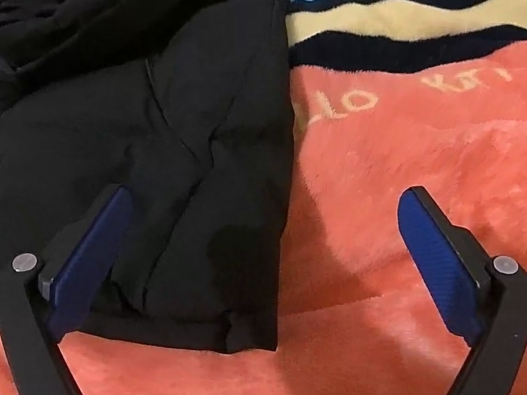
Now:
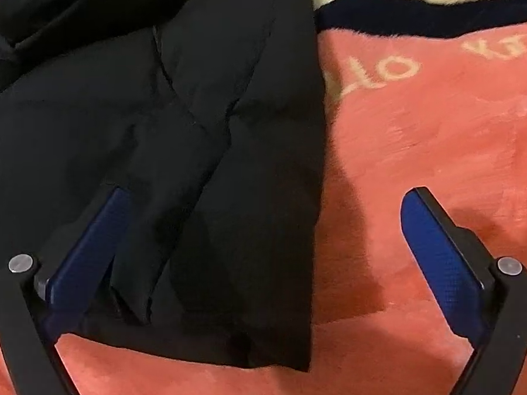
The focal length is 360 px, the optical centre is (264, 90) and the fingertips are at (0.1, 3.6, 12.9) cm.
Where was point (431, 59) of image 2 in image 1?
[389, 92]
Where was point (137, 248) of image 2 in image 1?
[134, 250]
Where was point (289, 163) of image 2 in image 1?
[264, 181]
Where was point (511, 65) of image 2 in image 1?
[464, 97]
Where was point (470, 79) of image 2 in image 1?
[424, 110]
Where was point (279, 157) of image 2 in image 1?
[253, 175]
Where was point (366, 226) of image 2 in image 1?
[326, 236]
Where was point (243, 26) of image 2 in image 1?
[226, 61]
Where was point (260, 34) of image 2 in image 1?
[241, 68]
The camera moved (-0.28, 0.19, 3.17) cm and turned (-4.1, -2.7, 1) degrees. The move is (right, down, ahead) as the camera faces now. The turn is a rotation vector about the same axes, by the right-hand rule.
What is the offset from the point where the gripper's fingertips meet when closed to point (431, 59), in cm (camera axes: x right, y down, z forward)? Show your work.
In image 1: (389, 92)
Lens distortion: too large to triangulate
Depth by eye ~ 19.6 cm
Right of the camera ~ 9.8 cm
Down from the camera ~ -1.8 cm
From the fingertips = (right, down, depth) - fingertips = (9.8, -1.8, 19.6) - (0.1, 3.6, 12.9) = (9.7, -5.4, 6.7) cm
Is that point where the fingertips would close? no
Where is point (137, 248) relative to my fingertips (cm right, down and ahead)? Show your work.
In image 1: (134, 250)
Lens distortion: too large to triangulate
Depth by eye ~ 12.0 cm
Right of the camera ~ -4.8 cm
Down from the camera ~ 5.9 cm
From the fingertips = (right, down, depth) - fingertips = (-4.8, 5.9, 12.0) - (0.1, 3.6, 12.9) = (-4.9, 2.3, -0.9) cm
Is that point where the fingertips would close? no
